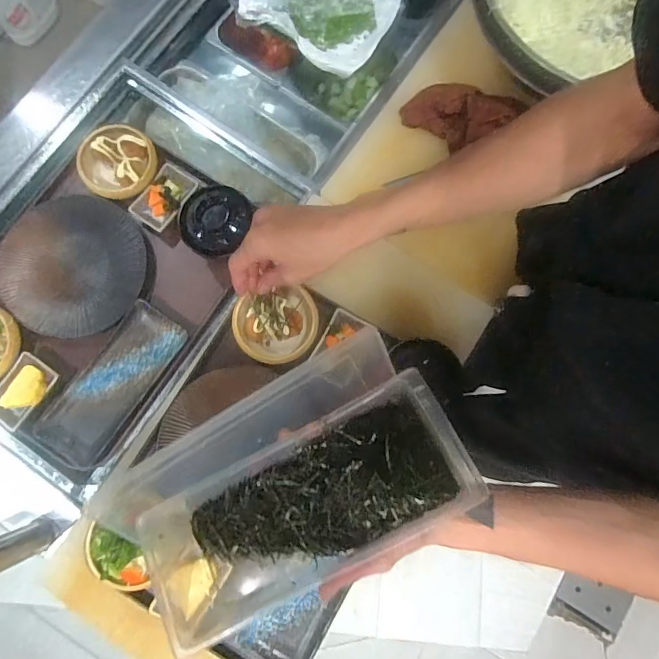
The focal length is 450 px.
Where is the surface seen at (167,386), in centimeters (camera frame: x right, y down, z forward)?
(-21.6, 7.6, 60.0)

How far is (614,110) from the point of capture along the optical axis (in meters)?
0.36

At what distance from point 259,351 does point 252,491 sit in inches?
7.74

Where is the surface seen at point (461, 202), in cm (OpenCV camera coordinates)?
(12.0, -11.5, 40.8)

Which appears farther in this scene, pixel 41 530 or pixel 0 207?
pixel 0 207

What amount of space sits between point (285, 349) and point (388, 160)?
0.983ft

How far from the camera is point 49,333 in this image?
586 mm

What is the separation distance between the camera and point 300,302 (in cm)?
56.8

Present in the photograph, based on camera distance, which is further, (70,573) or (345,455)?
(70,573)

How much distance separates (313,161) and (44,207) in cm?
39.0

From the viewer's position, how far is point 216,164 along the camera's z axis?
70.0cm

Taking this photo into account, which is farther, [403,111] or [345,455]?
[403,111]

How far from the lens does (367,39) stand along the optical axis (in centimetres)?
69.0

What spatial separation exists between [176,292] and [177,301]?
0.01 m

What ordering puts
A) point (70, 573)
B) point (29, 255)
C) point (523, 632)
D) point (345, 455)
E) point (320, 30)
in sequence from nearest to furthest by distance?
point (345, 455) < point (70, 573) < point (29, 255) < point (320, 30) < point (523, 632)

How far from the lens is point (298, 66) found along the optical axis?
0.77 metres

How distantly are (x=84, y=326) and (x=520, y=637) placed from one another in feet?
4.67

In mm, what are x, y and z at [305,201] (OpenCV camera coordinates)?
(-34, -183, 644)

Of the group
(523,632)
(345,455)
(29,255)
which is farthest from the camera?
(523,632)

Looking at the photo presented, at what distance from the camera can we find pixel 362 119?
69.0 centimetres

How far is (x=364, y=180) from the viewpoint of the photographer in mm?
619

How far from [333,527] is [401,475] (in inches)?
2.86

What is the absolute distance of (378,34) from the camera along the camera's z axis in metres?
0.68
